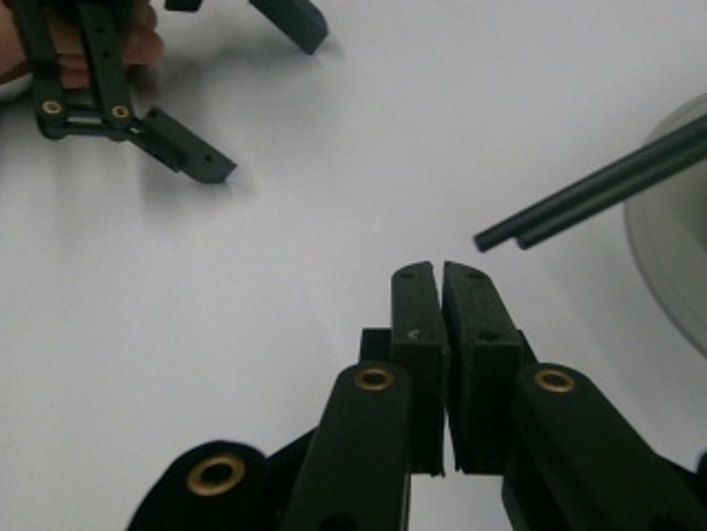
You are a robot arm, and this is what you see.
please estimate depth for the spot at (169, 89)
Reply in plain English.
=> From the viewpoint of this photo, the spot at (169, 89) is 275 mm away.
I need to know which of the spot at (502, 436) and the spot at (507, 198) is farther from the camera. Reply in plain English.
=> Seen from the camera, of the spot at (502, 436) and the spot at (507, 198) the further one is the spot at (507, 198).
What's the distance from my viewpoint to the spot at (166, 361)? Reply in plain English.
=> The spot at (166, 361) sits 189 mm from the camera.
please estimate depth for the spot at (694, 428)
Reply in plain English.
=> The distance from the camera to the spot at (694, 428) comes out to 142 mm.
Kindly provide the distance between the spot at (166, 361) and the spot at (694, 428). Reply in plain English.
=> A straight line from the spot at (166, 361) to the spot at (694, 428) would be 185 mm long.
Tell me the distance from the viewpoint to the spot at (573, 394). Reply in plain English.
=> The spot at (573, 394) has a depth from the camera of 62 mm.
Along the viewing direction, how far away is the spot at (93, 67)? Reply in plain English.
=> Seen from the camera, the spot at (93, 67) lies at a depth of 199 mm.
